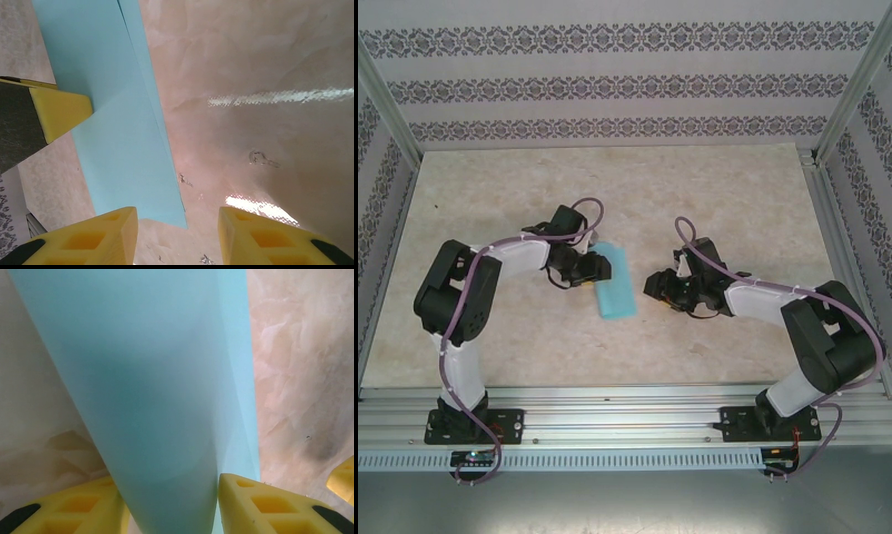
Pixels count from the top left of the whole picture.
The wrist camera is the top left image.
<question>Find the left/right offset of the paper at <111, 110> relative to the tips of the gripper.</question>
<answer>left: 6 cm</answer>
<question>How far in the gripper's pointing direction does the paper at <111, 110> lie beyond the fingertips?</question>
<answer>11 cm</answer>
